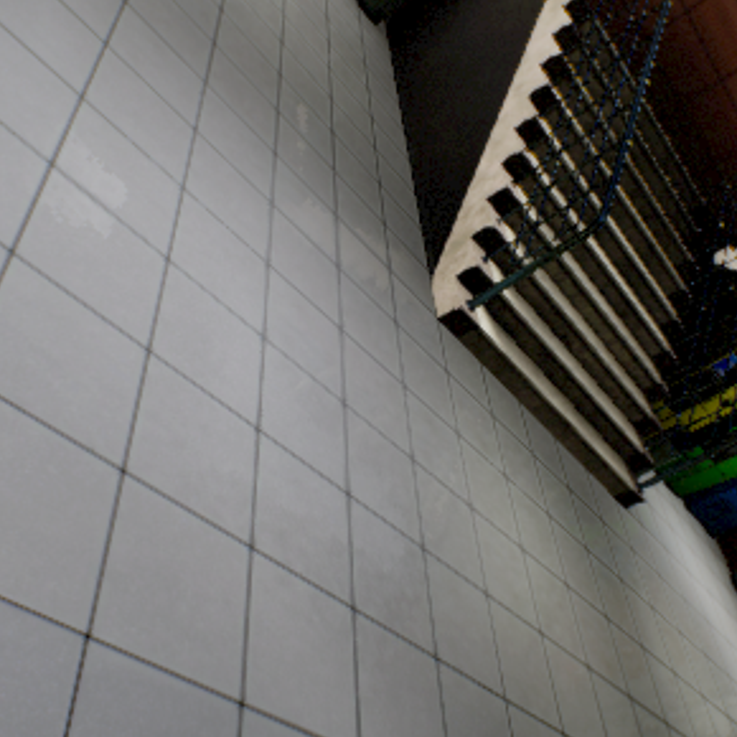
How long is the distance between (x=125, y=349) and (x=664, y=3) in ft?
16.2

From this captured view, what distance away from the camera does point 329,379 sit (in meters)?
3.54

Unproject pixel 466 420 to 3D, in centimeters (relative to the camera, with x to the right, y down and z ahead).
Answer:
(57, 30, 467)

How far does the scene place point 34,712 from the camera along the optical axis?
1689 mm

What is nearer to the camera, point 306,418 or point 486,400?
point 306,418

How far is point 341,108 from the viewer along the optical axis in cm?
584

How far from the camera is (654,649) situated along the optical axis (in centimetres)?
538

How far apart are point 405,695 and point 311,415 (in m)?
1.11

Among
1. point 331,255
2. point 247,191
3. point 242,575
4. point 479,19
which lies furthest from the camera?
point 479,19

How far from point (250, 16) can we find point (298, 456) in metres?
3.38

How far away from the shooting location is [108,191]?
289 cm

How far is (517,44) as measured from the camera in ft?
22.4

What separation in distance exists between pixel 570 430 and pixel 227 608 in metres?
4.15

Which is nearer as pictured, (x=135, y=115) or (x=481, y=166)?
(x=135, y=115)

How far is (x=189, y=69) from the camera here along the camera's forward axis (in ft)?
13.1

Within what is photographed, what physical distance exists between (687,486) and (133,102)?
7.26m

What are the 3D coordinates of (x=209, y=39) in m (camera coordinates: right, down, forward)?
(-0.85, -1.77, 4.43)

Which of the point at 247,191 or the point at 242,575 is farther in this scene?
the point at 247,191

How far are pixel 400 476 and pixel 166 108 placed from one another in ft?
6.30

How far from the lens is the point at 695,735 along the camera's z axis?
5.16 meters

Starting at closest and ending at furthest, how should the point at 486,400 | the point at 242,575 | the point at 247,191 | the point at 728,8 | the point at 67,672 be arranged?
the point at 67,672 < the point at 242,575 < the point at 247,191 < the point at 486,400 < the point at 728,8

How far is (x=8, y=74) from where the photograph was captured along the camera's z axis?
2.77 m

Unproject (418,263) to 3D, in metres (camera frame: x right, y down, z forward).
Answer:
(0.34, -0.70, 5.45)
